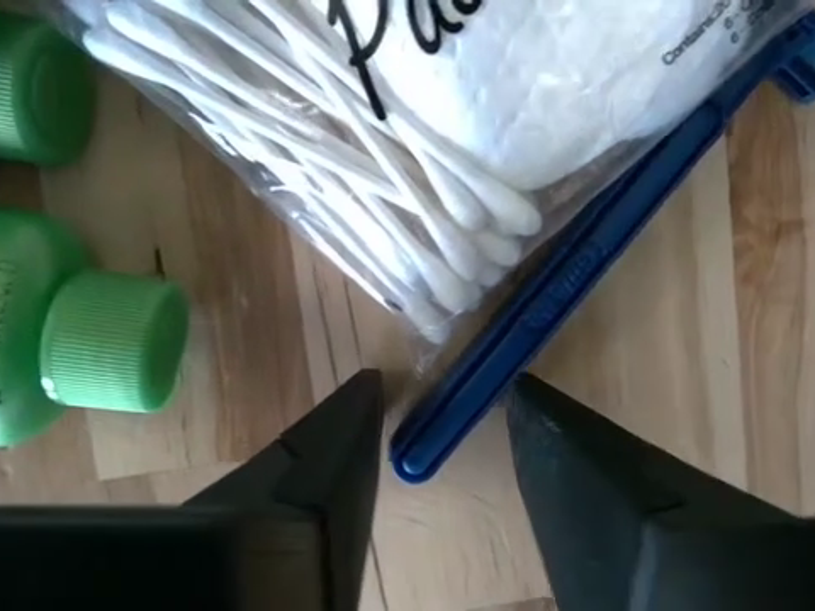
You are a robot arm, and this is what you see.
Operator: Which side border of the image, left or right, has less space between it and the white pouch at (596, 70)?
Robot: Right
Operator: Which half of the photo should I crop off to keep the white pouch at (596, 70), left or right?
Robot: Left
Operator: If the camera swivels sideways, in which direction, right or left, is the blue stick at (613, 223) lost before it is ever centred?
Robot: Left
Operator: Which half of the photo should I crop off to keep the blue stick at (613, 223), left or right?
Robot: Left
